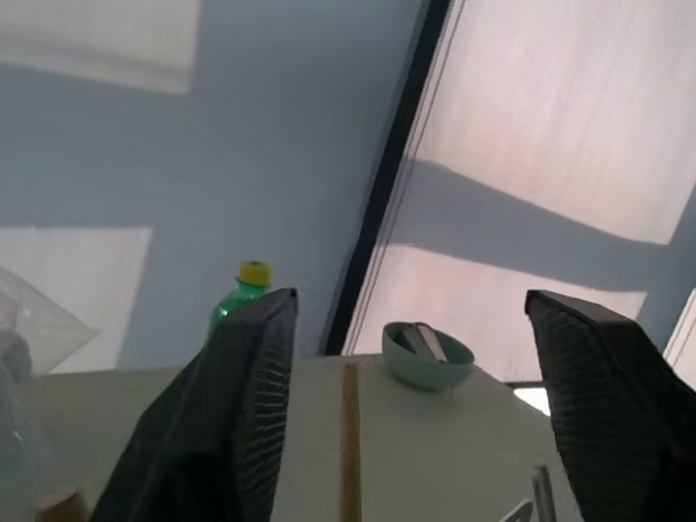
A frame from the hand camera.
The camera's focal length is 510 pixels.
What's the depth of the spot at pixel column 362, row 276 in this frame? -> 1015 millimetres from the camera.
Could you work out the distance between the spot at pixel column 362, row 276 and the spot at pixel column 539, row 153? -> My estimate is 511 millimetres.
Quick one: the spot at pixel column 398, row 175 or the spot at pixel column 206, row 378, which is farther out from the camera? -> The spot at pixel column 398, row 175 is more distant.
